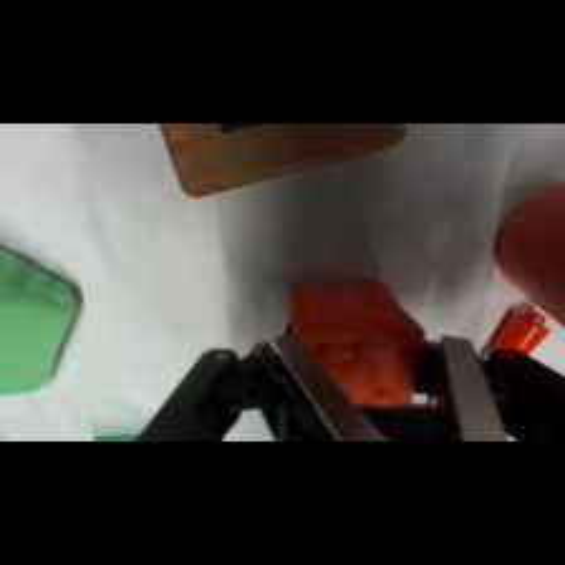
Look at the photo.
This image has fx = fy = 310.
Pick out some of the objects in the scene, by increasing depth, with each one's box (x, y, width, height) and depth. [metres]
1. wooden board: [161, 124, 245, 73]; 0.115 m
2. orange cup: [497, 184, 68, 141]; 0.137 m
3. green object: [0, 250, 78, 146]; 0.155 m
4. red plastic clip: [492, 310, 58, 46]; 0.170 m

